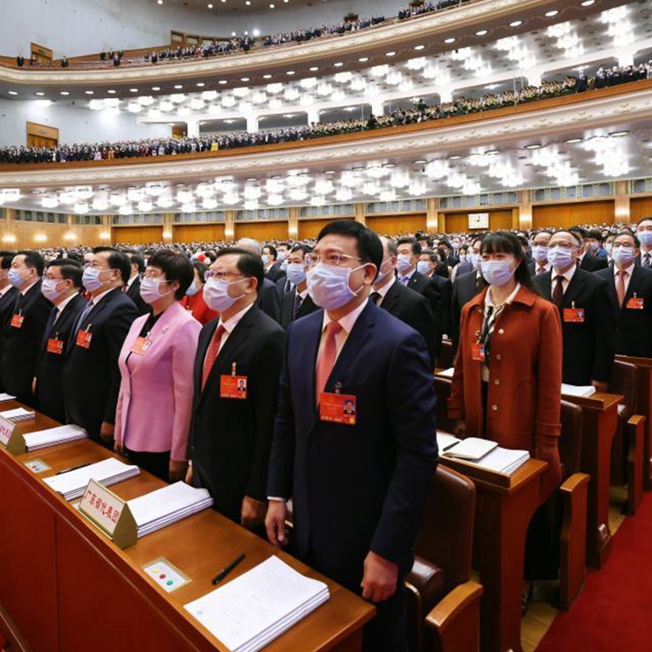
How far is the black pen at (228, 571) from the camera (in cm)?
139.7
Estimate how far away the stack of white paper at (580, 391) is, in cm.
268.0
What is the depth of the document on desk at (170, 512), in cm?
177.0
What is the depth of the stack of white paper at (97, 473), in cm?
201.4
